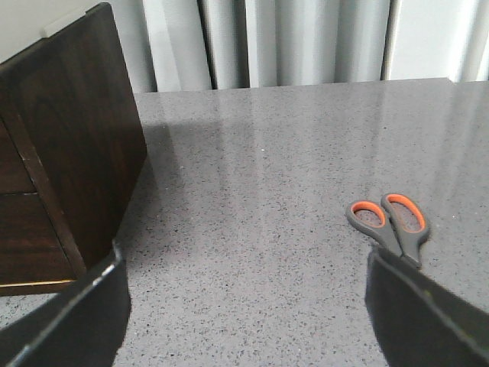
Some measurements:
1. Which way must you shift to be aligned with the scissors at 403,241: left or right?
right
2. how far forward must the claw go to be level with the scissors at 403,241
21.6 centimetres
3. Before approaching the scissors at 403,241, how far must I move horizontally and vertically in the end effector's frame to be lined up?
15.2 centimetres right, 11.5 centimetres down
